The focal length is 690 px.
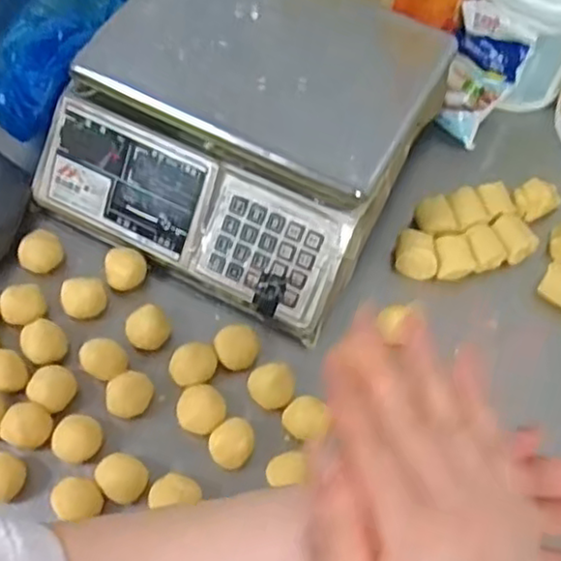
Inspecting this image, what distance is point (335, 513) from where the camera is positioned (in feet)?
0.909

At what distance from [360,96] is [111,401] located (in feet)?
1.203

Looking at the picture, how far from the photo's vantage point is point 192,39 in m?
0.700

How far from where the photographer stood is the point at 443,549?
0.266 m

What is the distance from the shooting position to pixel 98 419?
2.024 ft

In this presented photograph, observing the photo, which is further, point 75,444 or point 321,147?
point 321,147

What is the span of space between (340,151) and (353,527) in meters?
0.425

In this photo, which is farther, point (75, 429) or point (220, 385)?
point (220, 385)

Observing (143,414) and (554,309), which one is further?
(554,309)

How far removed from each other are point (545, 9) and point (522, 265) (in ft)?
0.852

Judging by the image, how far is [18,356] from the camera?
0.632 meters

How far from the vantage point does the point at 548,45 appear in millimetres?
772

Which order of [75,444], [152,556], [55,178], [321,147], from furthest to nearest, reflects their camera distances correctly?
[55,178] → [321,147] → [75,444] → [152,556]

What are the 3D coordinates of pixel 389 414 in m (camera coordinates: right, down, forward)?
(0.046, 0.057, 0.291)

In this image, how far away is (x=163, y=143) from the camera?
26.46 inches

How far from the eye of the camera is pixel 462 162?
89.7 centimetres

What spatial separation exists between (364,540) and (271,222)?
413 millimetres

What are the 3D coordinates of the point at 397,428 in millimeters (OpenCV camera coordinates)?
(49, 63, 288)

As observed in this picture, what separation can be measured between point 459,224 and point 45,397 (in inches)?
17.46

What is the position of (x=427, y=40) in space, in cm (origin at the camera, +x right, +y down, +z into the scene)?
(14.3, -23.5, 71.1)

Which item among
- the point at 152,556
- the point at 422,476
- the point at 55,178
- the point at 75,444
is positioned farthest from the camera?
the point at 55,178

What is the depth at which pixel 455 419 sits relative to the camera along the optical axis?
29.9 cm

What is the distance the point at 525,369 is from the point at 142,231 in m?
0.402
